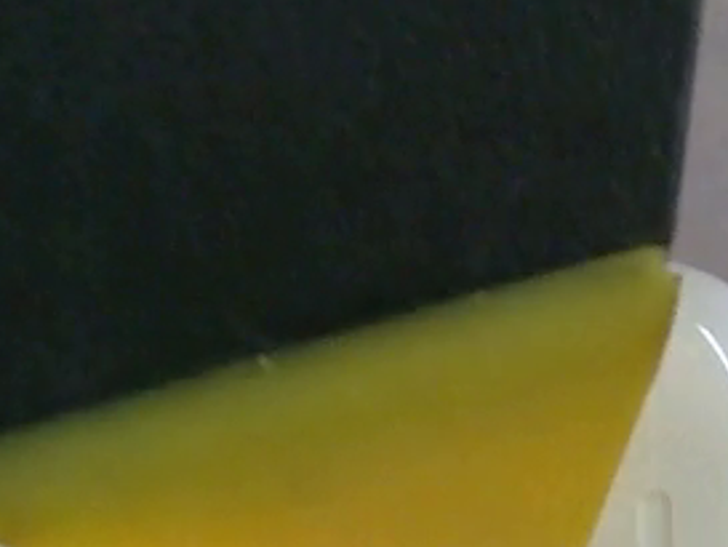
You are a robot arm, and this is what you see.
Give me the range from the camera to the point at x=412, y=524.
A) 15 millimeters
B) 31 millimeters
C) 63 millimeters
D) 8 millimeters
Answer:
C
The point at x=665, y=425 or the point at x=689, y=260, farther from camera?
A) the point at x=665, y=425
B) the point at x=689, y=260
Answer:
B
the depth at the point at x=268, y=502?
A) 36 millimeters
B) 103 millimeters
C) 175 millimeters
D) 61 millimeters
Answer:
D
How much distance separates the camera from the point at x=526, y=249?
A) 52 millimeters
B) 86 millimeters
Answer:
A
